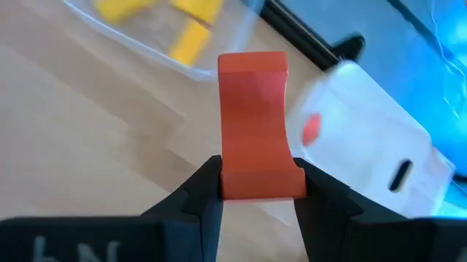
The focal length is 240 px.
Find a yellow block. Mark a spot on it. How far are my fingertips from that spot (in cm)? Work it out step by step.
Where the fingertips would meet: pixel (255, 171), depth ≈ 10.9 cm
Yellow block: pixel (185, 51), depth ≈ 30.9 cm
Forward = object depth − fingertip depth = 30.9 − 10.9 = 20.0 cm
Right of the fingertips ≈ -7.1 cm
Down from the fingertips ≈ -12.3 cm
Straight-line distance = √(forward² + right² + down²) = √(20.0² + (-7.1)² + (-12.3)²) = 24.5 cm
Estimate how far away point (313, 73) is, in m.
0.383
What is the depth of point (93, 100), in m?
0.295
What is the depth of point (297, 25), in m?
0.358
